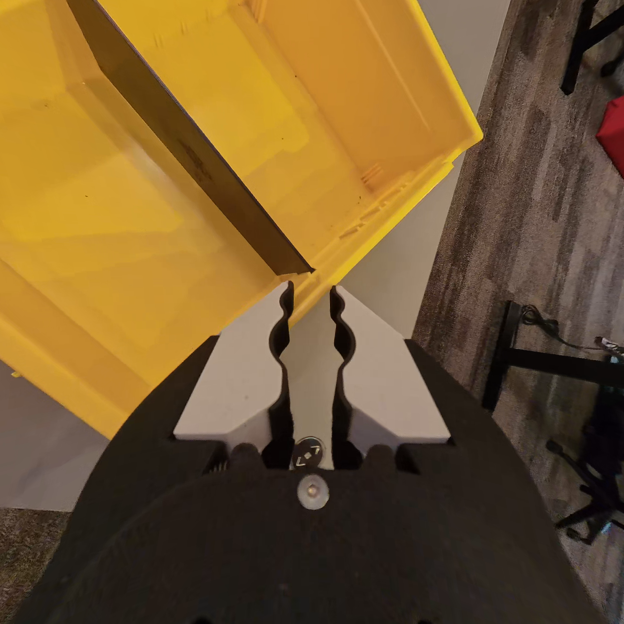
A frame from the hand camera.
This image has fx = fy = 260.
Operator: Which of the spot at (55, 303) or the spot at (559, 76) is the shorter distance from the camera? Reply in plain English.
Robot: Between the spot at (55, 303) and the spot at (559, 76), the one more in the foreground is the spot at (55, 303).
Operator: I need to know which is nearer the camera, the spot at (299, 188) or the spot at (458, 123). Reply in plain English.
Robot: Of the spot at (458, 123) and the spot at (299, 188), the one nearer the lens is the spot at (458, 123).
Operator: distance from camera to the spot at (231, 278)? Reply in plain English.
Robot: The picture puts the spot at (231, 278) at a depth of 21.2 centimeters.
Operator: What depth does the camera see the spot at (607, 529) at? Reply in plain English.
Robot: The camera's distance to the spot at (607, 529) comes out to 176.5 centimeters.
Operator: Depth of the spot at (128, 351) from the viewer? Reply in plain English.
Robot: From the lens, the spot at (128, 351) is about 18.8 centimeters away.
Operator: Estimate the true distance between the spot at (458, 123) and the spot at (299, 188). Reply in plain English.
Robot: The straight-line distance between the spot at (458, 123) and the spot at (299, 188) is 12.5 centimeters.
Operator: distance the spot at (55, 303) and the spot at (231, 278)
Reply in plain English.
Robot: The real-world distance between the spot at (55, 303) and the spot at (231, 278) is approximately 11.3 centimeters.
